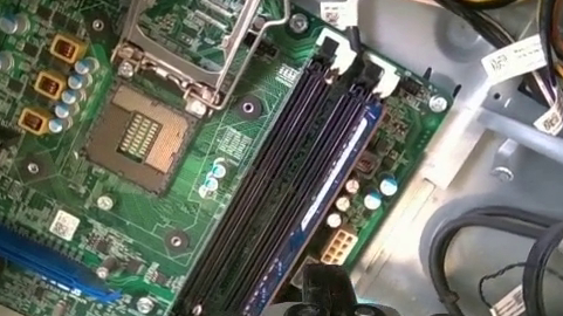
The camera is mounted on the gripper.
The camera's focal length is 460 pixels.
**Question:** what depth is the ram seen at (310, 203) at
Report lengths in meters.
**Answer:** Maybe 0.206 m.

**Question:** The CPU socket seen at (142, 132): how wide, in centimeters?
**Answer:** About 4.1 cm, judging by the image.

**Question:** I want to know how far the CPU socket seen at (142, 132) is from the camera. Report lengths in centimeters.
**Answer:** Looks like 21.3 cm.

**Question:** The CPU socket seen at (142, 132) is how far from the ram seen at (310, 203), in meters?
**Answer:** About 0.084 m apart.

